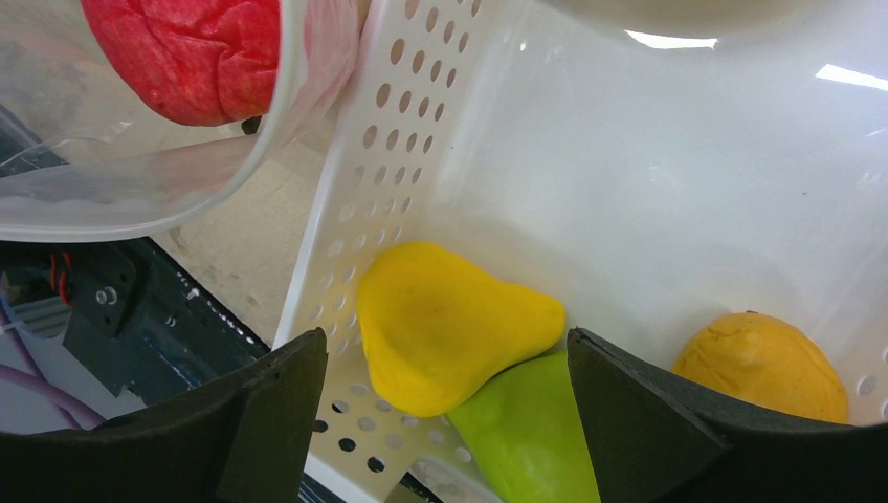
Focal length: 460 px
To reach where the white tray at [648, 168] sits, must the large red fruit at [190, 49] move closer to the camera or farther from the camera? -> Farther
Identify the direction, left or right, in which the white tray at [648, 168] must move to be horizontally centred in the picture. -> Left
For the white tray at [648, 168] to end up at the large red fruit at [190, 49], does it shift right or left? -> Left
